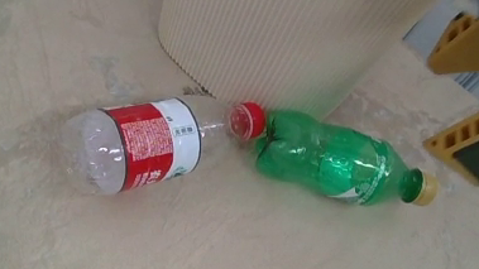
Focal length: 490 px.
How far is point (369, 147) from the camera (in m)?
0.415
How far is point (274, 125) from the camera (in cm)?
42.6
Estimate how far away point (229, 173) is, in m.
0.431
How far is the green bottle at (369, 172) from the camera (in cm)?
43.3
